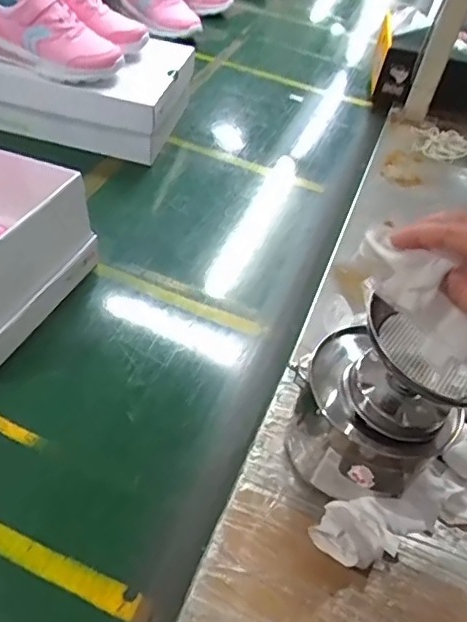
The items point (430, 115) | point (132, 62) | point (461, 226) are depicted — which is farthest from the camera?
point (430, 115)

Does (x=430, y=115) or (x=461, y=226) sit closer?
(x=461, y=226)

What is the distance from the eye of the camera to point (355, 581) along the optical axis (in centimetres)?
51.6

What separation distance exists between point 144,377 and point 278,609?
28.3 centimetres

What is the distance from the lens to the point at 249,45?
1.399m

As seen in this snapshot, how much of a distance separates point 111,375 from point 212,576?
0.855ft

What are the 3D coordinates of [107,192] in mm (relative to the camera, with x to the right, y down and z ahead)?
(-214, -201, 952)

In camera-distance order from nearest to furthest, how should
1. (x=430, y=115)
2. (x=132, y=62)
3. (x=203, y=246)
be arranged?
(x=203, y=246) → (x=132, y=62) → (x=430, y=115)

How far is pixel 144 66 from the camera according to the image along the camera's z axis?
98.0 cm

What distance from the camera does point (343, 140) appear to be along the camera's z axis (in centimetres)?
118.9

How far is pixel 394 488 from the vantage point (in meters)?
0.492

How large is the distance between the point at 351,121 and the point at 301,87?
0.191 meters

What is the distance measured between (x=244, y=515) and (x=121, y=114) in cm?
65.1

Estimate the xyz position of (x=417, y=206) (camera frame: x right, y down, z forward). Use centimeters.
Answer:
(33.1, -18.9, 103.0)

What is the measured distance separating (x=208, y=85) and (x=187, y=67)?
277mm

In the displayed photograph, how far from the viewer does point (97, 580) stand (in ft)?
1.673

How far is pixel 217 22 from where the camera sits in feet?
5.689

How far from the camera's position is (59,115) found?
94.2cm

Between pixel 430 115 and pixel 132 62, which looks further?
pixel 430 115

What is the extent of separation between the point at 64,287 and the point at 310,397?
38.1cm

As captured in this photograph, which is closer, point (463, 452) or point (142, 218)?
point (463, 452)

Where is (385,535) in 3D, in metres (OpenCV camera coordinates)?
(0.133, 0.196, 0.514)

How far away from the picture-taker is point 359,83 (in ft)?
4.339
